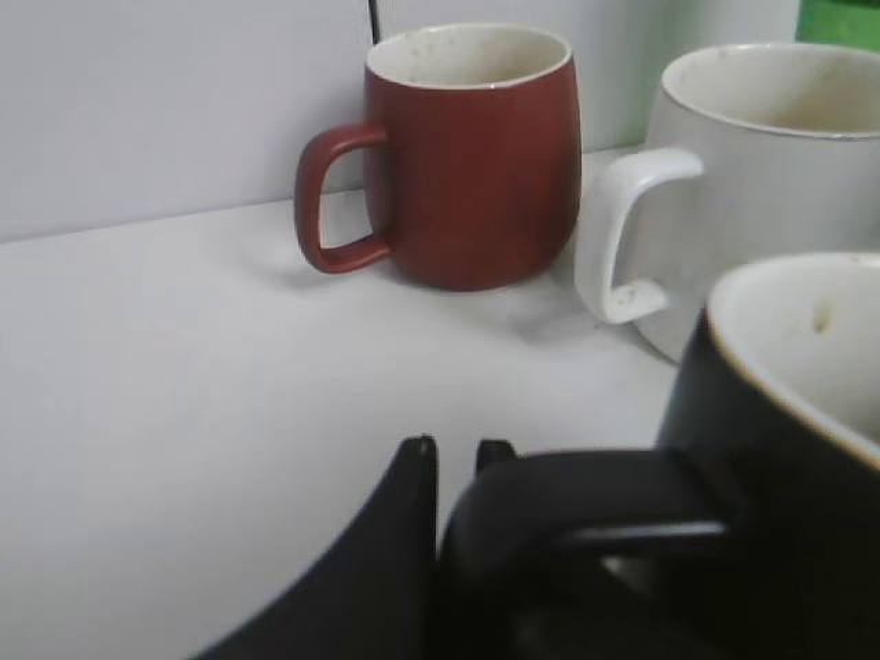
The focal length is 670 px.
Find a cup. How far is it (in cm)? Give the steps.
Pixel: (472, 171)
Endpoints: (301, 156), (579, 156)
Apparent span = 579 - 301 = 278 px
Physical span ≈ 10.3 cm
Depth = focal length * physical span / apparent span = 670 * 10.3 / 278 = 24.8 cm
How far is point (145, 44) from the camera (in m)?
0.289
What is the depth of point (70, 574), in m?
0.176
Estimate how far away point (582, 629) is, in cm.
6.6
